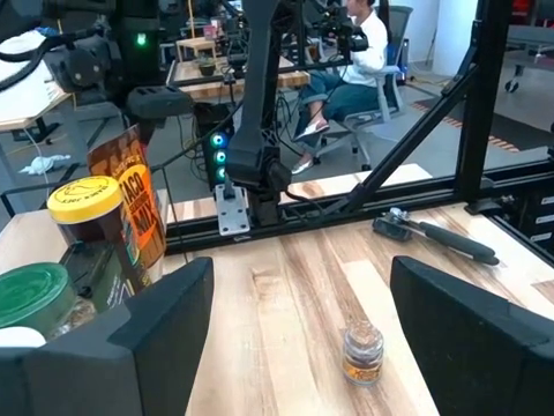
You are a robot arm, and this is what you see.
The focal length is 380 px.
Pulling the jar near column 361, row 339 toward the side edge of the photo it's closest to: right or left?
Right.
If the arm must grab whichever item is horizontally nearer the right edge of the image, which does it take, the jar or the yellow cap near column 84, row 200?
The jar.
